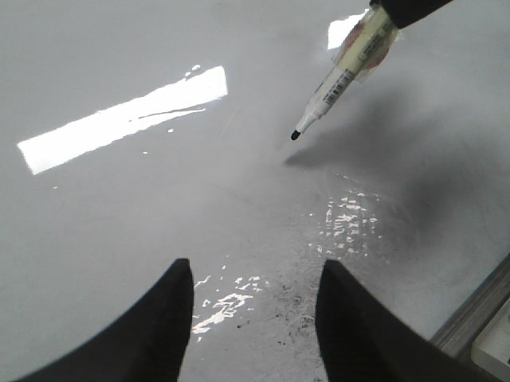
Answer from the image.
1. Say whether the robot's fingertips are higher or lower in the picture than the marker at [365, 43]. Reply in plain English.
The robot's fingertips are lower in the picture.
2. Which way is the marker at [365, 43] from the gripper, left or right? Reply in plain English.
Relative to my fingers, the marker at [365, 43] is on my right.
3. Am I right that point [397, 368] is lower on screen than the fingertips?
Yes.
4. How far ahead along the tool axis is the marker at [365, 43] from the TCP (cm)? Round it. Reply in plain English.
In the pointing direction, the distance still to close between the jaws and the marker at [365, 43] is 16 centimeters.
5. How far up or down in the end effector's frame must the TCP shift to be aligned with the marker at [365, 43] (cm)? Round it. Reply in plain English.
The TCP, moving up or down in the end effector's frame to center on the marker at [365, 43], needs to go 6 centimeters up.
